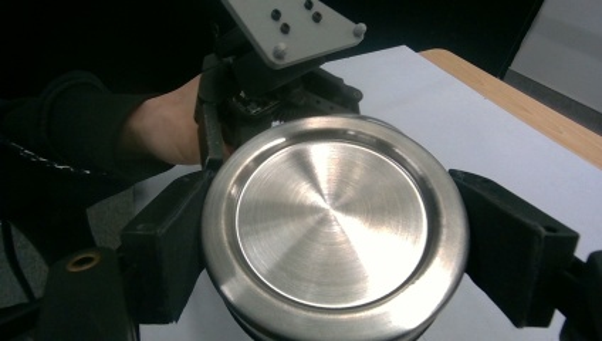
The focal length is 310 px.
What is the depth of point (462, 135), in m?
0.398
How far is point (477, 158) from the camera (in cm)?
36.9
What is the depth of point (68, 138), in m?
0.235
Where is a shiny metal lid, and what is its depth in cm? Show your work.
Location: (335, 228)
Endpoints: (202, 228), (466, 228)
Size in pixels = 466 − 202 = 264 px
True size ≈ 6.3 cm
Depth = focal length × true size / size in pixels = 310 × 6.3 / 264 = 7.4 cm
